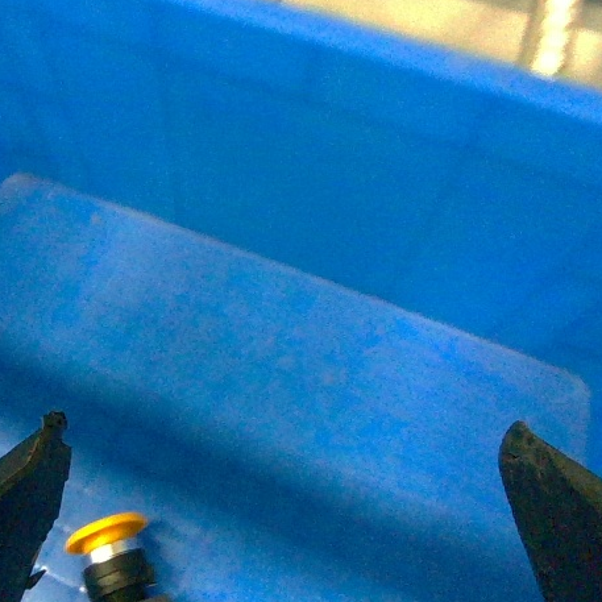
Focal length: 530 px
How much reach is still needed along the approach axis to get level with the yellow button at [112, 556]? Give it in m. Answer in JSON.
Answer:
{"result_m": 0.070}
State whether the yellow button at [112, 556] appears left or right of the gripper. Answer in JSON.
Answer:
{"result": "left"}
